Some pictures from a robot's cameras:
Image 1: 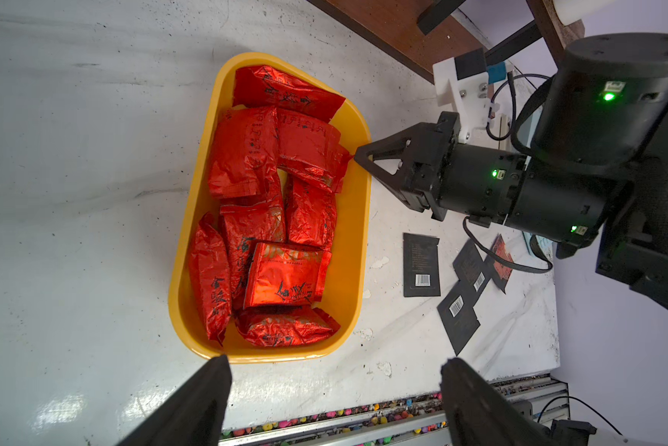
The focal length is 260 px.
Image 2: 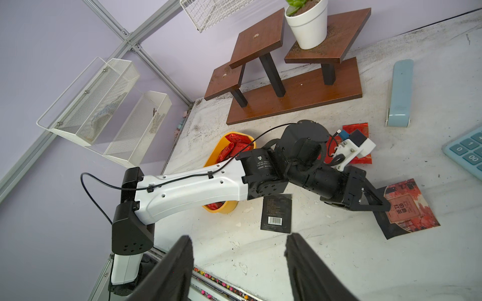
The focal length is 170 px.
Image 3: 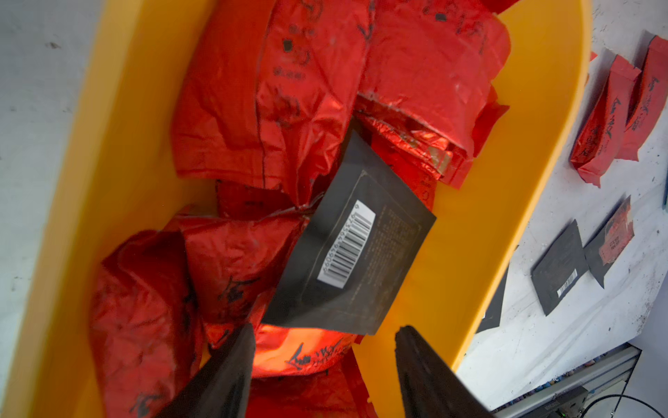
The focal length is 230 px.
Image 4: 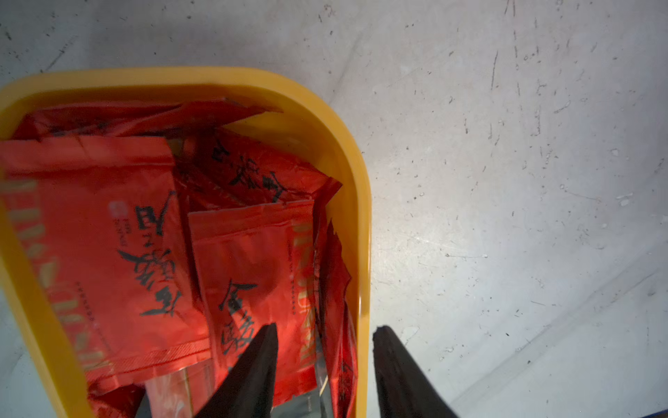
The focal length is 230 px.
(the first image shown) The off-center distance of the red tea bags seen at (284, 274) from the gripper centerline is 51 mm to the left.
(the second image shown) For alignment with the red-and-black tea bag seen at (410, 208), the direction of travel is right.
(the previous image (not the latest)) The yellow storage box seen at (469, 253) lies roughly 86 mm from the fingertips.
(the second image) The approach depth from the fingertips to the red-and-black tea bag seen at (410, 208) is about 167 mm.
